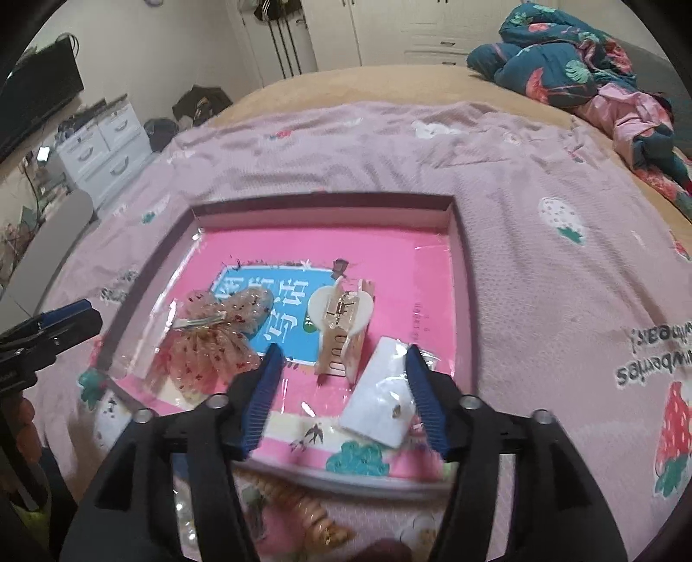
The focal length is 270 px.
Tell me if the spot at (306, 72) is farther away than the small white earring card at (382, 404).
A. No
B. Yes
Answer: B
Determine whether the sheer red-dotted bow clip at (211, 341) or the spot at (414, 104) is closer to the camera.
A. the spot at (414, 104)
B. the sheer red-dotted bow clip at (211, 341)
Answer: B
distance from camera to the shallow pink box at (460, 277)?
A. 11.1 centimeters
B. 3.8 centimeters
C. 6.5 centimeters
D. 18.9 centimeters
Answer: D
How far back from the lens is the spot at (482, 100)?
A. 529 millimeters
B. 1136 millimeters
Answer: A
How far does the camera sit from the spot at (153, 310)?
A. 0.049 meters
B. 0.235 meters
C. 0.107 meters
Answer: B
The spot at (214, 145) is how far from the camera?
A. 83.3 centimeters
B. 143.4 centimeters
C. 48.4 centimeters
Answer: C
